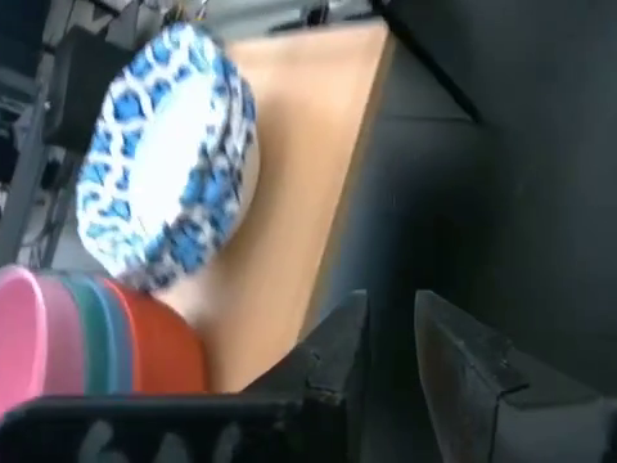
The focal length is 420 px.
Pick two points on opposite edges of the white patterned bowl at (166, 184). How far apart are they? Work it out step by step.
Real size ≈ 17.9 cm
Edges: (134, 286), (212, 40)
Size in the image = √((212 − 134)² + (286 − 40)²) = 258 px
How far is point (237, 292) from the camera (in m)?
0.308
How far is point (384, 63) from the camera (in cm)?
27.3
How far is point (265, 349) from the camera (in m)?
0.281
